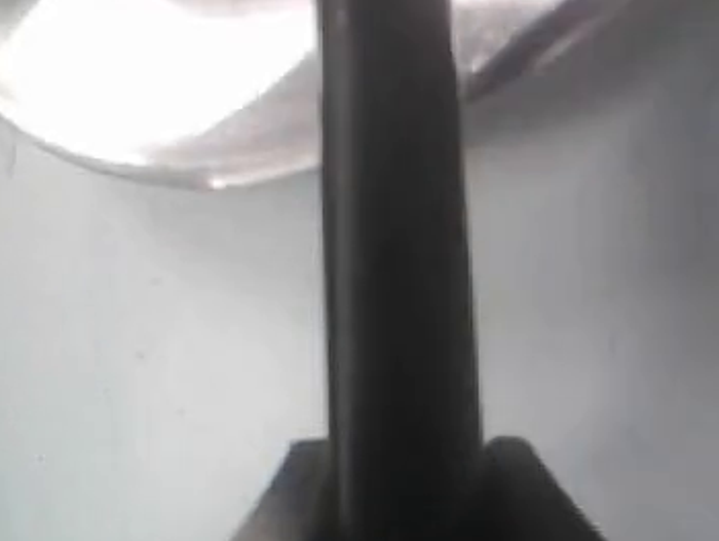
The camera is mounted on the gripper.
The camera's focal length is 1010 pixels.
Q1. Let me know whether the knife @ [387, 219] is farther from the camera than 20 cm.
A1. no

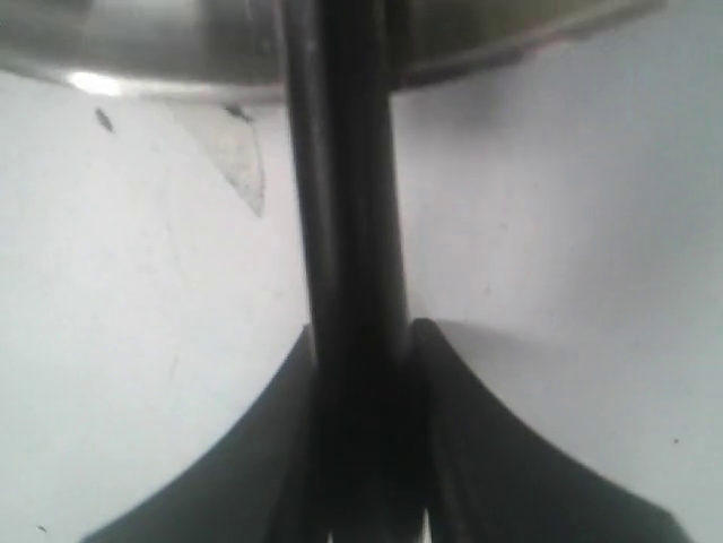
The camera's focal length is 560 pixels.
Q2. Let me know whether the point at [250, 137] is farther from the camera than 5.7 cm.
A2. yes

